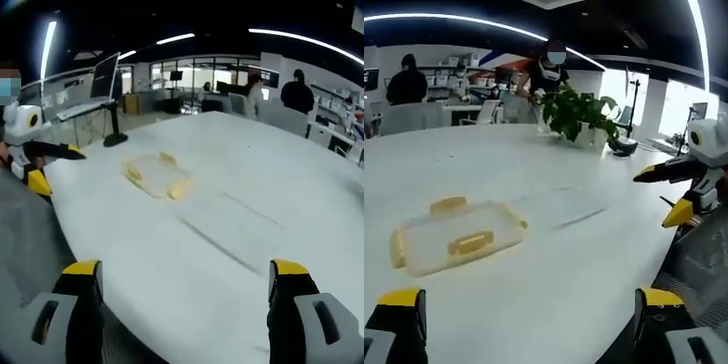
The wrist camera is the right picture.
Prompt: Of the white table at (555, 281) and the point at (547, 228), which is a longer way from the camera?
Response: the point at (547, 228)

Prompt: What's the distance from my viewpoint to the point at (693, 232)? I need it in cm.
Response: 30 cm

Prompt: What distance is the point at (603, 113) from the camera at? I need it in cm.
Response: 83 cm

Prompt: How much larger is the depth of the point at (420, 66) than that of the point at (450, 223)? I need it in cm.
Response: 314 cm

